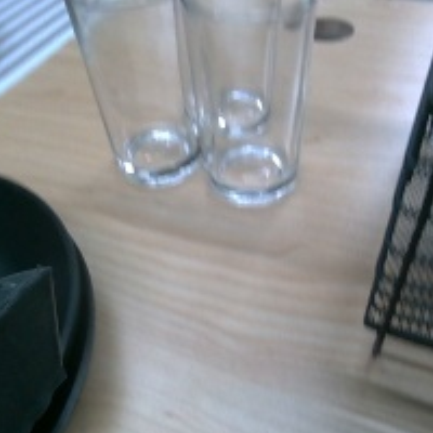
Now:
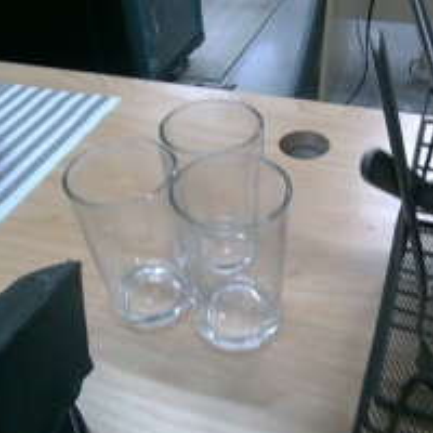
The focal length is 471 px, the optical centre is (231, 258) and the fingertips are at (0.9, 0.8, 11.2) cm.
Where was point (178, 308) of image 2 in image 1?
[187, 168]
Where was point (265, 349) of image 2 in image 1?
[280, 206]
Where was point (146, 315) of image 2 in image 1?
[151, 174]
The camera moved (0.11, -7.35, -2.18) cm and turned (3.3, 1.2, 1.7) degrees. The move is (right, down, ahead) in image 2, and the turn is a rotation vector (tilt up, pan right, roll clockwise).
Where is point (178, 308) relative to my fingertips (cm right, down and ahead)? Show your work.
In image 1: (187, 168)
Lens distortion: small
Without the rotation = (187, 168) rotated by (-3.3, -1.2, -1.7) degrees = (175, 197)
Disparity in y = 197 − 308 = -111 px
Pixels from centre = 197 − 258 = -61 px
Depth = (focal length × move down − pixels from centre × move ahead) / disparity = (471 × (-7.35) − (-61) × (-2.18)) / (-111) = (-3461.85 − 132.98) / (-111) = -3594.83 / (-111) = 32.4 cm
Right of the camera = (x − centre x) × depth / focal length = (178 − 231) × 32.4 / 471 = -3.6 cm
Down from the camera = (y − centre y) × depth / focal length = (308 − 258) × 32.4 / 471 = 3.4 cm
Offset = (right, down, depth) − fingertips = (-3.6, 3.4, 32.4) − (0.9, 0.8, 11.2) = (-4.5, 2.6, 21.2) cm
If I closed now, would that point be between the fingertips? no
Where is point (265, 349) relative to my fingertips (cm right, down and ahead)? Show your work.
In image 1: (280, 206)
Lens distortion: small
Without the rotation = (280, 206) rotated by (-3.3, -1.2, -1.7) degrees = (269, 232)
Disparity in y = 232 − 349 = -117 px
Pixels from centre = 232 − 258 = -26 px
Depth = (focal length × move down − pixels from centre × move ahead) / disparity = (471 × (-7.35) − (-26) × (-2.18)) / (-117) = (-3461.85 − 56.68) / (-117) = -3518.53 / (-117) = 30.1 cm
Right of the camera = (x − centre x) × depth / focal length = (265 − 231) × 30.1 / 471 = 2.2 cm
Down from the camera = (y − centre y) × depth / focal length = (349 − 258) × 30.1 / 471 = 5.8 cm
Offset = (right, down, depth) − fingertips = (2.2, 5.8, 30.1) − (0.9, 0.8, 11.2) = (1.3, 5.0, 18.9) cm
If I closed now, would that point be between the fingertips? no
